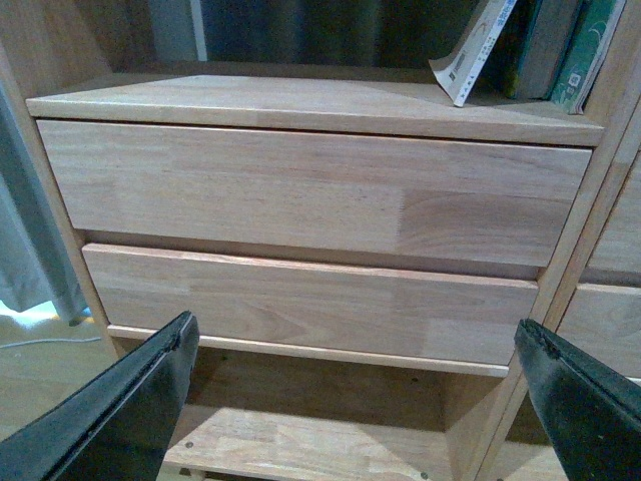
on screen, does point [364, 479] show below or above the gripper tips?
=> In the image, point [364, 479] is below the gripper tips.
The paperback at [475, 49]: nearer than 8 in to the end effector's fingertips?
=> no
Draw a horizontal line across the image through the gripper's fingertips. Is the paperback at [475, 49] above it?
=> Yes.
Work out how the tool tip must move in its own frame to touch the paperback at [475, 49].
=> The fingertips will meet the paperback at [475, 49] after a gripper-frame move of 143 mm right, 41 mm up and 355 mm forward.
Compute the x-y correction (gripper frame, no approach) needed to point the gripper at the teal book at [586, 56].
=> Move the gripper 240 mm right and 37 mm up.
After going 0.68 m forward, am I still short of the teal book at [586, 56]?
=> no
